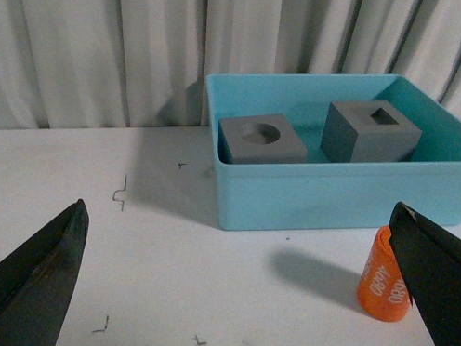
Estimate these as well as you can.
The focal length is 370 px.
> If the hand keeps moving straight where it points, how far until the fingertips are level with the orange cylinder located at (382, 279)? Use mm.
135 mm.
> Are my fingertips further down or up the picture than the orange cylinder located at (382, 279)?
Up.
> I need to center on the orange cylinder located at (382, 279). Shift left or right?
Right.
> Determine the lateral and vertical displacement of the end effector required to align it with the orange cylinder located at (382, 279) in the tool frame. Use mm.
Right 154 mm, then down 206 mm.
